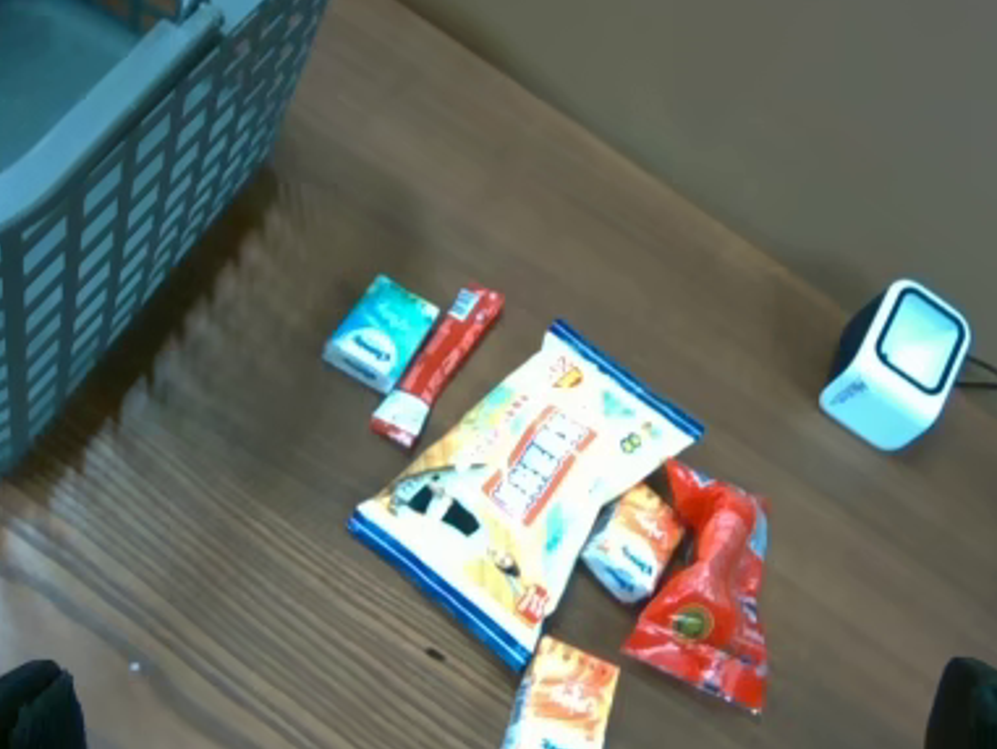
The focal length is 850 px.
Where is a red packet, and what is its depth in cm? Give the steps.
Location: (699, 640)
Edge pixels: (691, 683), (736, 489)
Span in pixels = √((736 − 691)² + (683 − 489)²) = 199 px
Real span ≈ 13.0 cm
Distance = focal length × real span / span in pixels = 850 × 13.0 / 199 = 55.5 cm
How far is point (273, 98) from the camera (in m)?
0.52
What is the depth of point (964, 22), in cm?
63.0
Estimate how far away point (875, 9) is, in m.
0.65
